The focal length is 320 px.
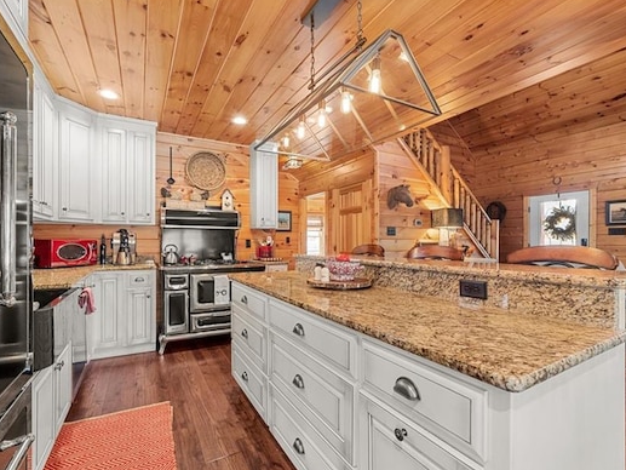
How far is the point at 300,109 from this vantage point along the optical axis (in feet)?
7.05

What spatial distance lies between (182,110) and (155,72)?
0.84 metres

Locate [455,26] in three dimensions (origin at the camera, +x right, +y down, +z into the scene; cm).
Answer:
(95, -139, 219)

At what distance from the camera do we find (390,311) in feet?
4.63

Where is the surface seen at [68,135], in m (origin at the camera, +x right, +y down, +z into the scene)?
(-2.50, -1.02, 3.23)

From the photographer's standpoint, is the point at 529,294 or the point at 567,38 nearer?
the point at 529,294

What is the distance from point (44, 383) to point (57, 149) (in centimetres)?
247

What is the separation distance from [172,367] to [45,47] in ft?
9.34

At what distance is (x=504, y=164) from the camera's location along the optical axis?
6.78m

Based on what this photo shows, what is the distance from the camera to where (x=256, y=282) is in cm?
232

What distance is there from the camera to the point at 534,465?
0.84m

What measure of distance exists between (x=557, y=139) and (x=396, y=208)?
3.47 metres

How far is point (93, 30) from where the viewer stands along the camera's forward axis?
214 cm

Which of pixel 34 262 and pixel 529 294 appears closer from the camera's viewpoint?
pixel 529 294

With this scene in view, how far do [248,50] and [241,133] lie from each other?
197cm

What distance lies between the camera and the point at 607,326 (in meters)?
1.14

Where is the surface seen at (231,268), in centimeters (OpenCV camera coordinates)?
(-99, 41, 392)

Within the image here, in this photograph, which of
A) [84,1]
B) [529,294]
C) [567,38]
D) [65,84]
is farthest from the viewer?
[65,84]

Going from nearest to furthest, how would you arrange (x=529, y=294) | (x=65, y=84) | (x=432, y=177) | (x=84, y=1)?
(x=529, y=294), (x=84, y=1), (x=65, y=84), (x=432, y=177)

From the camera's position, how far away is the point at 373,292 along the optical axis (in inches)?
75.3

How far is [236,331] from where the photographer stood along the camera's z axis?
2.58 m

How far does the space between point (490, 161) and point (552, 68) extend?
4.71 metres

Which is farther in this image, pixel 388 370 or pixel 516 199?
pixel 516 199
